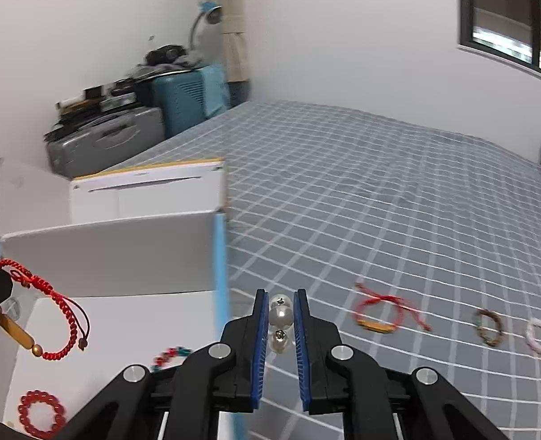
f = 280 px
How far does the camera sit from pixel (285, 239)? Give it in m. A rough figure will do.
0.45 m
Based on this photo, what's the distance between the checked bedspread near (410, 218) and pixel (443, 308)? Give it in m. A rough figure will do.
0.25 m
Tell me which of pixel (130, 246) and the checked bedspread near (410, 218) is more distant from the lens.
the checked bedspread near (410, 218)
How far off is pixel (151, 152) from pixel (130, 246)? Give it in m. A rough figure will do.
0.65 m
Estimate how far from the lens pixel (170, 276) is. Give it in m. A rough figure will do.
0.32 m
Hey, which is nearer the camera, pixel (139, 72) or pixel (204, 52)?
pixel (139, 72)
